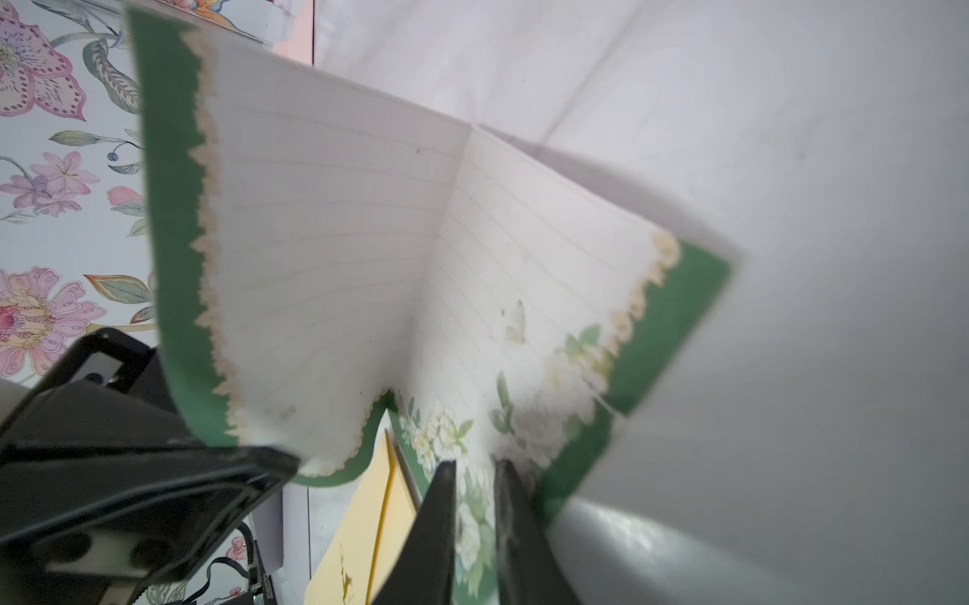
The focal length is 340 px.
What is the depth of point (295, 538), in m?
0.313
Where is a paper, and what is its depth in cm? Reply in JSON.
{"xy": [388, 267], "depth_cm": 10.6}
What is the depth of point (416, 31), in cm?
14.7
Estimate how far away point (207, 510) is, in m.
0.102
